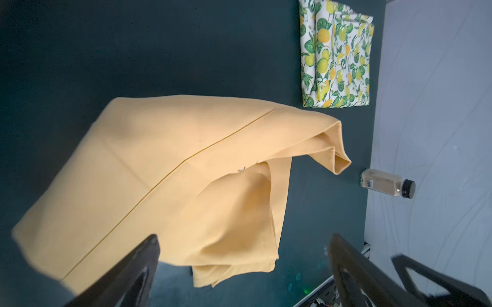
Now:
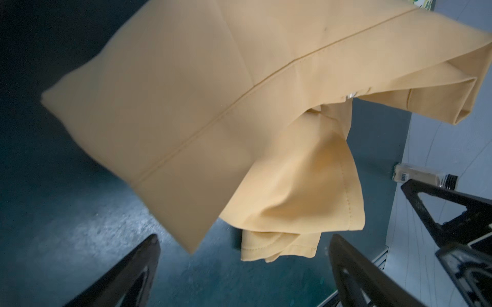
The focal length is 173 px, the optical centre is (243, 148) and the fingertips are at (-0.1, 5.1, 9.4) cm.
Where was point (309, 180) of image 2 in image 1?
[239, 220]
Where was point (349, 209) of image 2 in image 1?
[264, 245]
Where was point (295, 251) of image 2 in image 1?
[252, 268]
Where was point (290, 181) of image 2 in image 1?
[223, 223]
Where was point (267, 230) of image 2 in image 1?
[207, 263]
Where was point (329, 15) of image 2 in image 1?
[200, 132]
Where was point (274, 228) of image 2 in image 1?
[211, 262]
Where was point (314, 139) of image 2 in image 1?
[244, 185]
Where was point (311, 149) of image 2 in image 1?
[242, 192]
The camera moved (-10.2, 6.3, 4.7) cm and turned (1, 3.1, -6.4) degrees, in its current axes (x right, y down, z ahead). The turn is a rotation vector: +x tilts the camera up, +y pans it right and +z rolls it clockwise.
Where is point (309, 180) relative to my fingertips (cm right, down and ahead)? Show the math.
Match in image 1: (239, 220)
Lens distortion: small
Without the rotation = (239, 220) rotated by (-1, -3.1, 6.4) degrees = (221, 222)
Disparity in x = 221 - 309 = -88 px
Pixels from centre = 221 - 243 = -22 px
Depth = (focal length * move right - pixels from centre * move ahead) / disparity = (173 * (-10.2) - (-22) * 4.7) / (-88) = (-1764.6 - (-103.4)) / (-88) = -1661.2 / (-88) = 18.9 cm
Right of the camera: about 7.2 cm
Down from the camera: about 3.3 cm
From the fingertips = (right, down, depth) - fingertips = (7.2, 3.3, 18.9) - (-0.1, 5.1, 9.4) = (7.3, -1.8, 9.5) cm
Between the fingers? no
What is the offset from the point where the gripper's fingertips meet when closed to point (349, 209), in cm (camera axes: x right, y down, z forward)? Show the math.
Match in image 1: (264, 245)
Lens distortion: small
Without the rotation = (264, 245) rotated by (-1, -3.1, 6.4) degrees = (244, 250)
Disparity in x = 244 - 349 = -105 px
Pixels from centre = 244 - 243 = 1 px
Depth = (focal length * move right - pixels from centre * move ahead) / disparity = (173 * (-10.2) - 1 * 4.7) / (-105) = (-1764.6 - 4.7) / (-105) = -1769.3 / (-105) = 16.9 cm
Right of the camera: about 10.5 cm
Down from the camera: about 5.7 cm
From the fingertips = (right, down, depth) - fingertips = (10.5, 5.7, 16.9) - (-0.1, 5.1, 9.4) = (10.6, 0.6, 7.5) cm
Between the fingers? no
